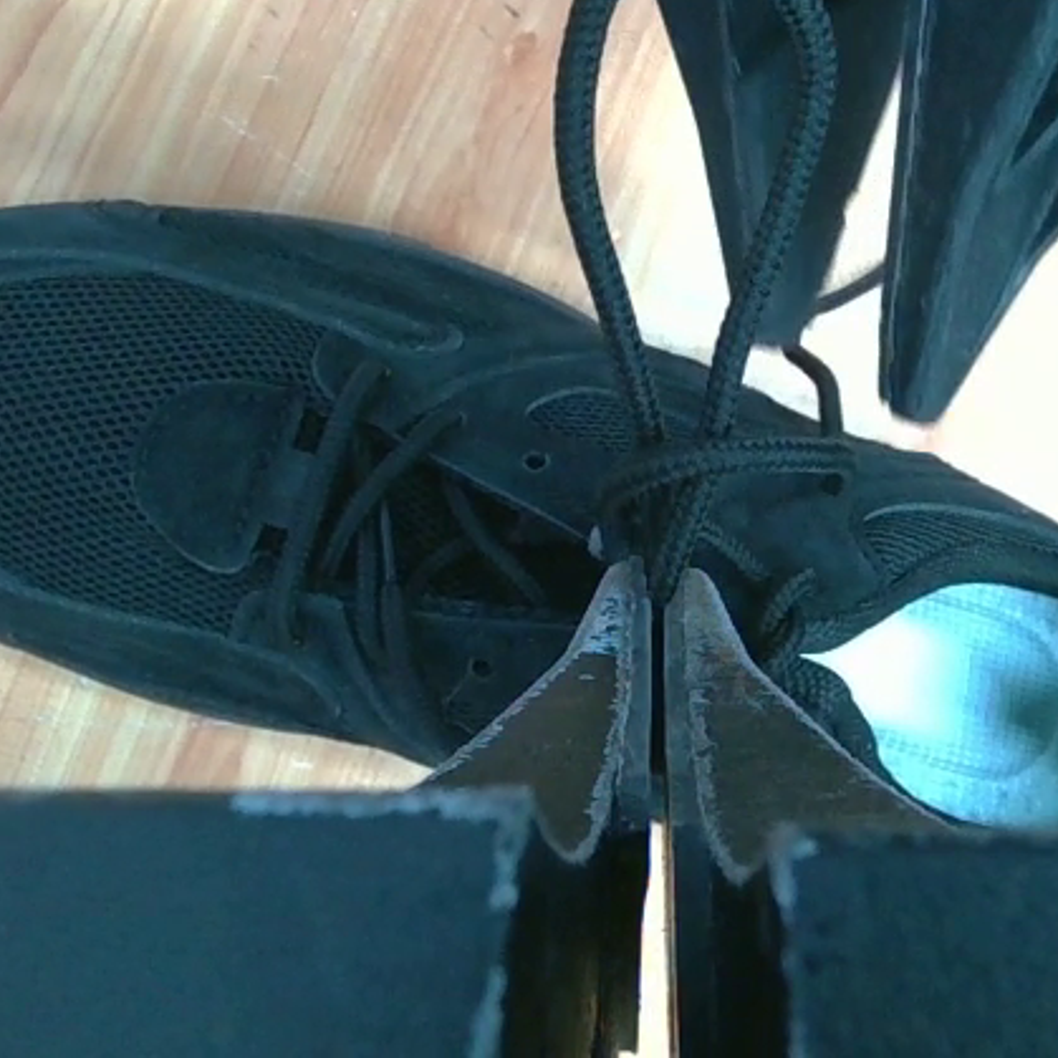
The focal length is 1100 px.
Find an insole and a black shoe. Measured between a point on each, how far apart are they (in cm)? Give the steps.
Insole: pixel (988, 677), depth ~ 24.0 cm
Black shoe: pixel (193, 440), depth ~ 16.7 cm
Difference across the image ~ 15.2 cm
Depth difference = 24.0 - 16.7 = 7.3 cm
Total distance = sqrt(difference across the image**2 + depth difference**2) = sqrt(15.2**2 + 7.3**2) = 16.9 cm
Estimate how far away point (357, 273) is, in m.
0.20
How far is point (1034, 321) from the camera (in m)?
0.31
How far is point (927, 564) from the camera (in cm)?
18.2
